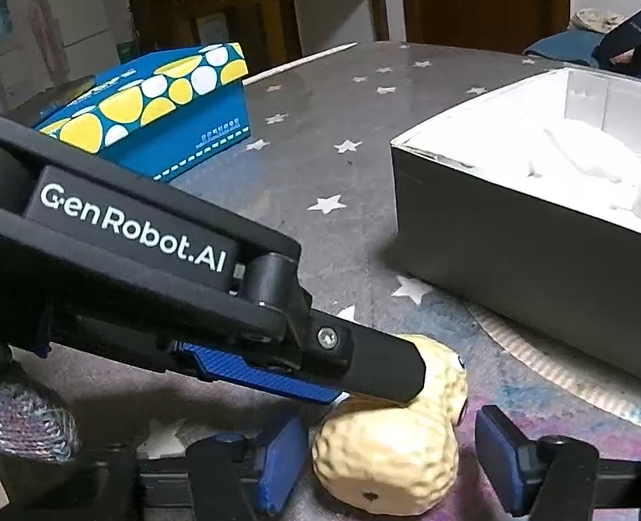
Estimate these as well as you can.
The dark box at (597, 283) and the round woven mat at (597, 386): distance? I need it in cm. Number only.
4.6
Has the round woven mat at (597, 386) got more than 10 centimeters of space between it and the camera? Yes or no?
Yes.
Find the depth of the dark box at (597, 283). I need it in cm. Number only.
16.9
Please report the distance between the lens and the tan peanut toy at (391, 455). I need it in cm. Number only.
12.8
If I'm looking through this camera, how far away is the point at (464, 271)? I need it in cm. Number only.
22.6
